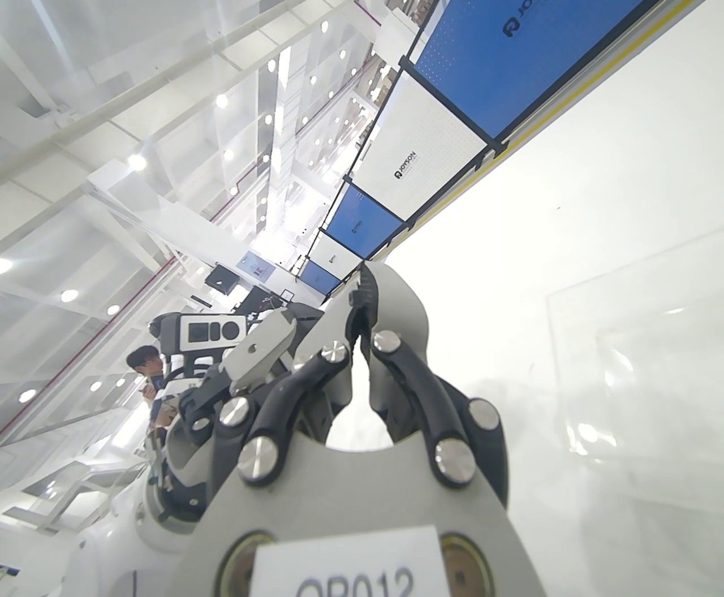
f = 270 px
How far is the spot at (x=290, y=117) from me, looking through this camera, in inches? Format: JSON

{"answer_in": 251.2}

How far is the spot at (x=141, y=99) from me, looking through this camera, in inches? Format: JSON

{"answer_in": 163.8}

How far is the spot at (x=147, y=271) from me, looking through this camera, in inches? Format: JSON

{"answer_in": 249.6}

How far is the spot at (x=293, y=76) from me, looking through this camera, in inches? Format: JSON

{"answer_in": 228.0}

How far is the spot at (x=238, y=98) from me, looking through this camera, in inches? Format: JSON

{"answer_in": 211.3}

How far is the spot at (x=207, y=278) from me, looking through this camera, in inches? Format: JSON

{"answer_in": 171.9}

